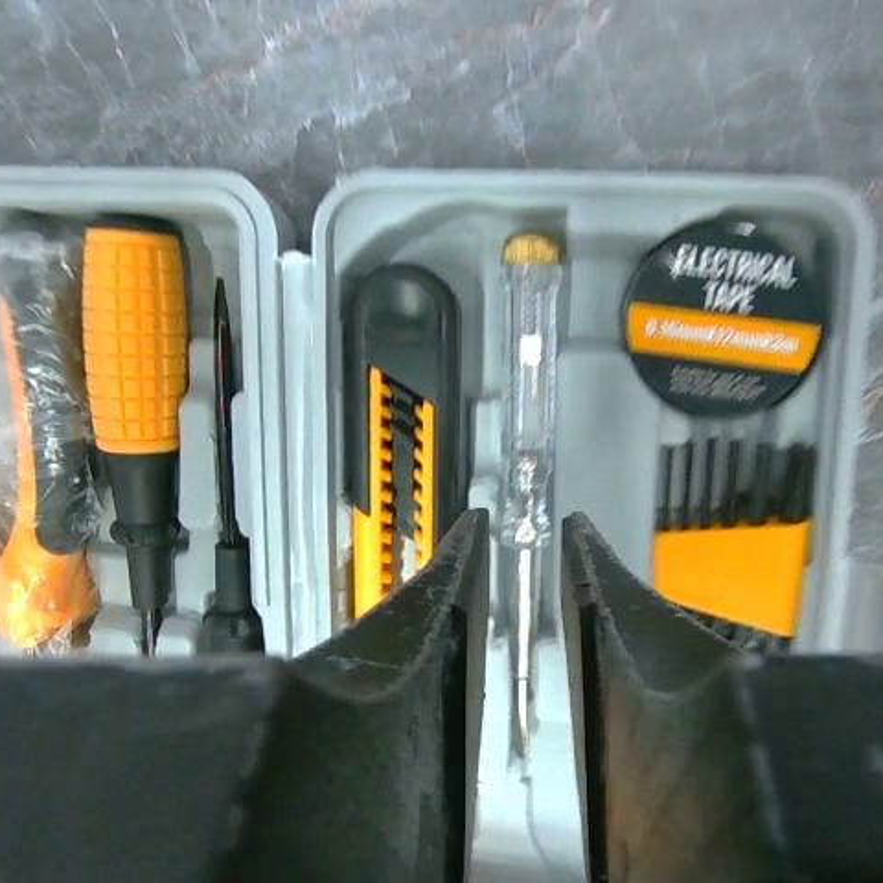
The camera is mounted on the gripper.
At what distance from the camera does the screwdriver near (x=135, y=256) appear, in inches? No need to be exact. Roughly 7 inches
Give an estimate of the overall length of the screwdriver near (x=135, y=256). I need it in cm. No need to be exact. Roughly 10 centimeters
